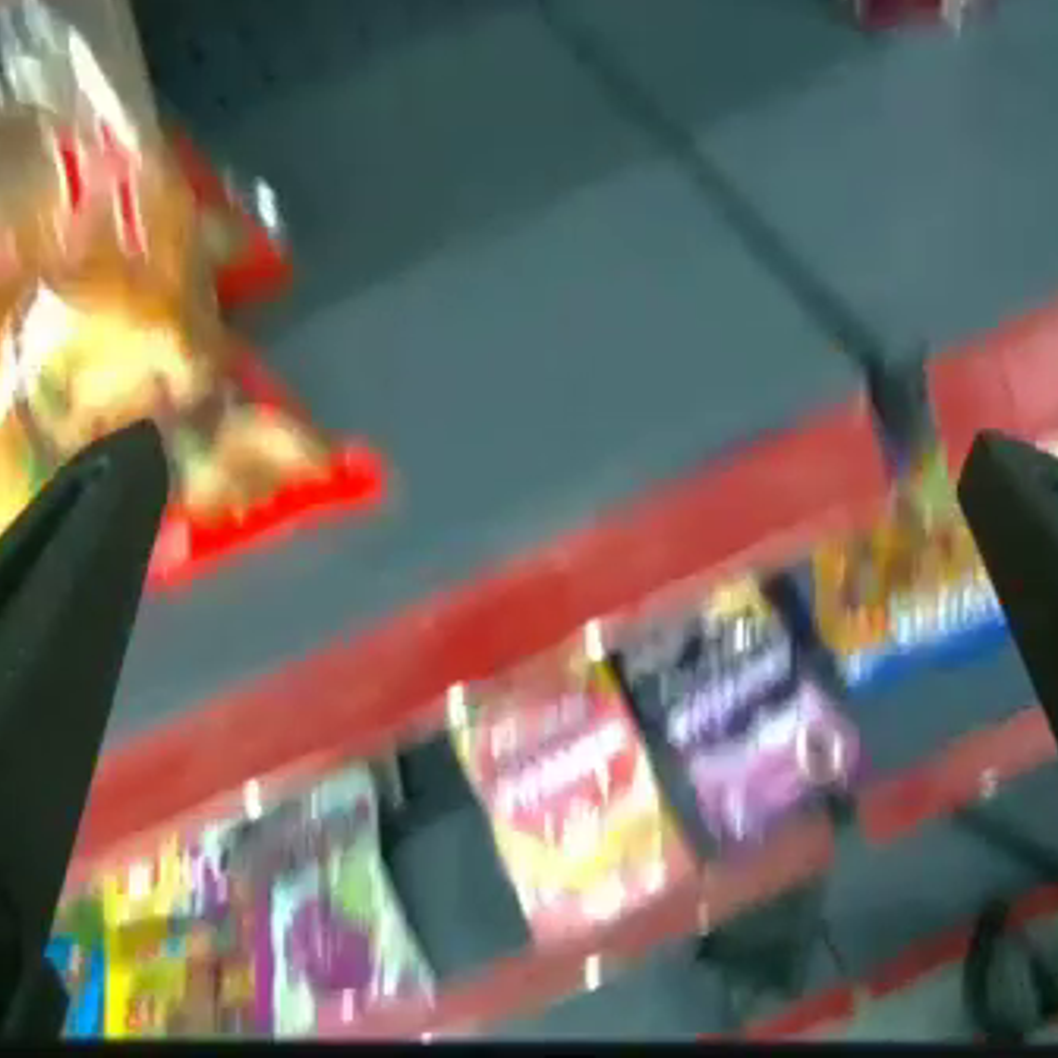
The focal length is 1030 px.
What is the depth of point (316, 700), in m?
0.318
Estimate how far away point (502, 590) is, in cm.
31.7
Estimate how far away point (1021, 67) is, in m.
0.376
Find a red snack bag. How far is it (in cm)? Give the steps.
Position in the image: (546, 744)
Edges: (495, 834), (649, 769)
Span in the image = √((649 − 495)² + (834 − 769)²) = 167 px
Actual span ≈ 10.9 cm
Distance from the camera = focal length × actual span ÷ span in the image = 1030 × 10.9 ÷ 167 = 67.2 cm
